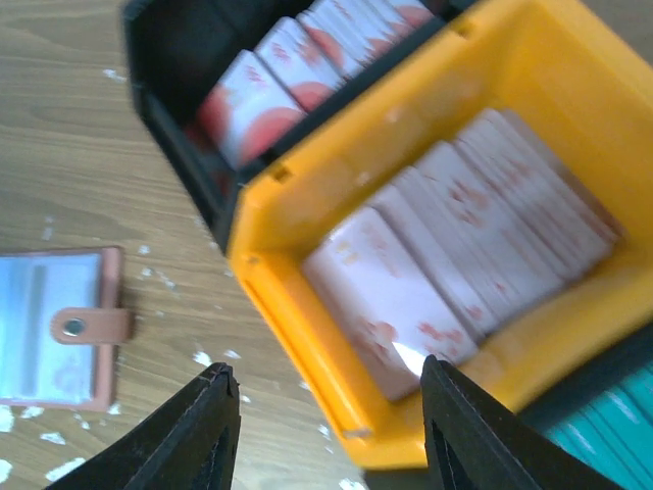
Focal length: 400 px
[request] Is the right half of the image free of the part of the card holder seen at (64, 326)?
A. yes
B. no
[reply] A
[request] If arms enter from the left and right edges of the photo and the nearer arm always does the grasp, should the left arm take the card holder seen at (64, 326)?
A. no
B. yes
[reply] B
